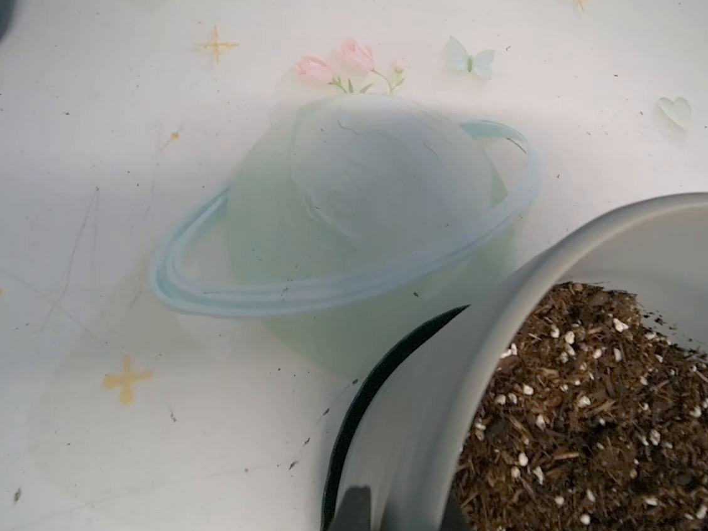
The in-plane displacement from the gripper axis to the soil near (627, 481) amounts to 8.6 centimetres to the right and 5.5 centimetres down.
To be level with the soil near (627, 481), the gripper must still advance 4.3 centimetres.
